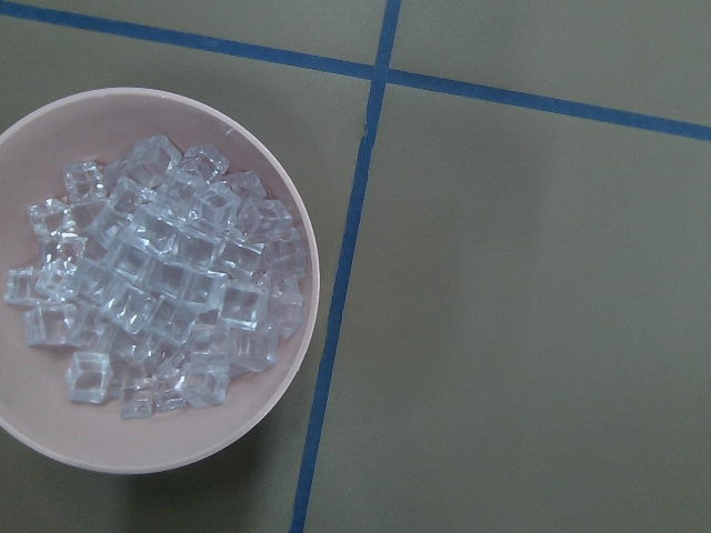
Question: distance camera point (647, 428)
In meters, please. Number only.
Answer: 0.366

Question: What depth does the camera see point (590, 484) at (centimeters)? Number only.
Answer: 36.6

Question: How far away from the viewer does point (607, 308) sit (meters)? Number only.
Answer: 0.364

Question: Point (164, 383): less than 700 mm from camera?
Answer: Yes

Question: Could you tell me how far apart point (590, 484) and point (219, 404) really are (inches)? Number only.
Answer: 10.5

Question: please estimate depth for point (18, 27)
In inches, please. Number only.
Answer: 14.3

